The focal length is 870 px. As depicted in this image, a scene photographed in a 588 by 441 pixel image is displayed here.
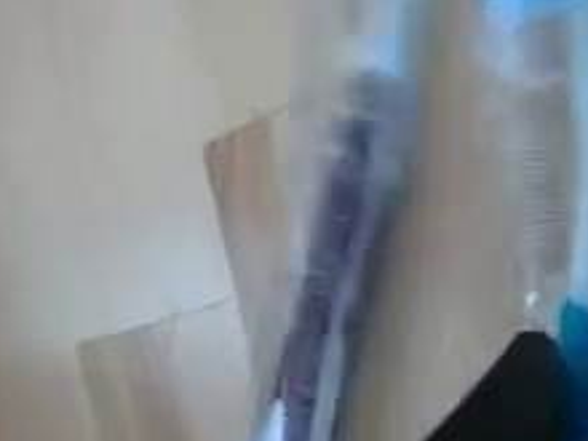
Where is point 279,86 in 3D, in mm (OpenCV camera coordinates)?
(-2, -21, 139)

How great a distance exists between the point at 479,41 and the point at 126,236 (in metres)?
0.079

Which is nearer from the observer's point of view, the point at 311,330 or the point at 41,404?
the point at 311,330

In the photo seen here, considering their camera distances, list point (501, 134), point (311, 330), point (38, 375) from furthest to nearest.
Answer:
1. point (38, 375)
2. point (311, 330)
3. point (501, 134)

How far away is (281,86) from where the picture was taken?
0.139 metres

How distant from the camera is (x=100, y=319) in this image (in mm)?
172

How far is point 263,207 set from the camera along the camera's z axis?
14.3 centimetres

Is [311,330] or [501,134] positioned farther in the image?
[311,330]

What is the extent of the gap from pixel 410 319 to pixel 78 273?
0.075 meters

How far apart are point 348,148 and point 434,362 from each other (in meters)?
0.034

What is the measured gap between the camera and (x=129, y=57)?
0.529ft

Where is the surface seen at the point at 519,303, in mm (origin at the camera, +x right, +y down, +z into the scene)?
(30, 11, 112)

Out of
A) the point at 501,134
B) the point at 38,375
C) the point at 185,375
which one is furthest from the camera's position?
the point at 38,375

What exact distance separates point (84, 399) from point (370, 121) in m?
0.085

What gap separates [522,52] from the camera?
10.9 cm

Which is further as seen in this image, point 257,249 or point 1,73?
point 1,73

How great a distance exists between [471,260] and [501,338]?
11mm

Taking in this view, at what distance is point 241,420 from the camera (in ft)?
0.492

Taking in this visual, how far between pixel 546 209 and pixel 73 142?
0.097 m

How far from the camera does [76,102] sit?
17.2 centimetres

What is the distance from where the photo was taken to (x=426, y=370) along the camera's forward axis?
0.405 ft

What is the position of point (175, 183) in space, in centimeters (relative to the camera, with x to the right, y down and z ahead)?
(-1.9, -0.6, 15.6)

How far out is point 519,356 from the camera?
93 mm
